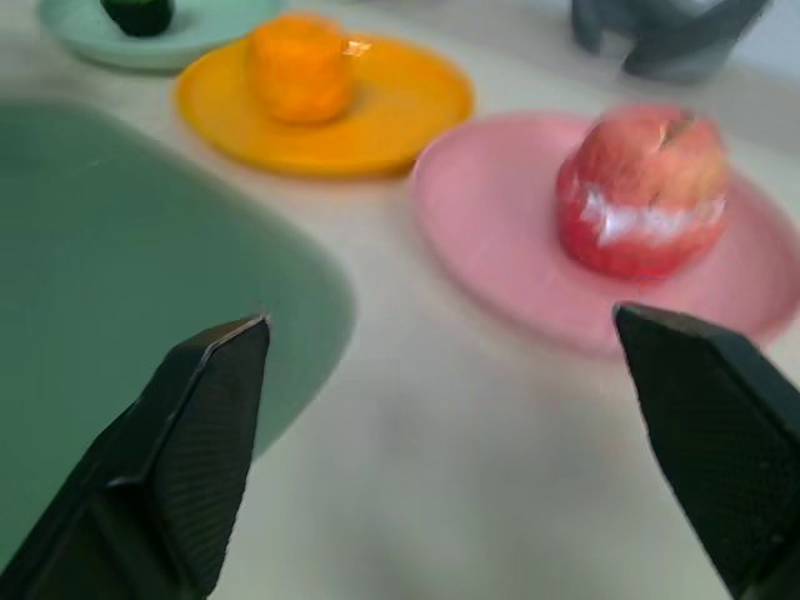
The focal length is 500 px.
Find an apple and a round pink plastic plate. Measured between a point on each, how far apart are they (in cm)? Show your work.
Apple: at (640, 190), depth: about 21.6 cm
Round pink plastic plate: at (484, 196), depth: about 27.9 cm
Difference in the image plane: about 5.8 cm
Depth difference = 27.9 - 21.6 = 6.3 cm
Straight-line distance = sqrt(difference in the image plane^2 + depth difference^2) = sqrt(5.8^2 + 6.3^2) = 8.6 cm
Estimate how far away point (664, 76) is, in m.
0.451
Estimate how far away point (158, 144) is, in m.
0.304
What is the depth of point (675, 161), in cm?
21.2
